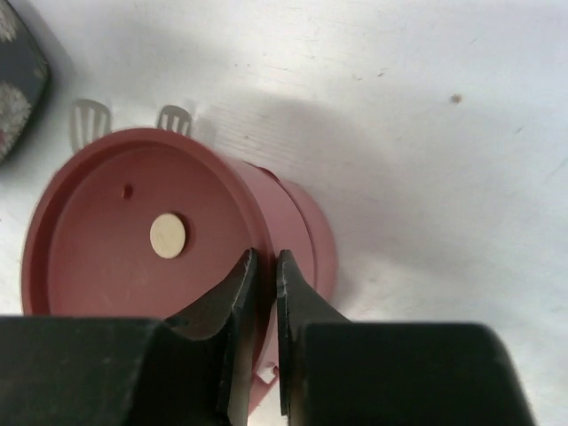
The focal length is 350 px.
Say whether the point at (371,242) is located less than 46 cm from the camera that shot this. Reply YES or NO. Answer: YES.
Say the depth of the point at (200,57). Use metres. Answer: Approximately 0.32 m.
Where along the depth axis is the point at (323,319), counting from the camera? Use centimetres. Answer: Approximately 8 cm.
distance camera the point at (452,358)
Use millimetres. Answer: Approximately 32 mm.
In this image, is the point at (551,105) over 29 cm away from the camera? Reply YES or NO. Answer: NO.
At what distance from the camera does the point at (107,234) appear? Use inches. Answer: Approximately 7 in.
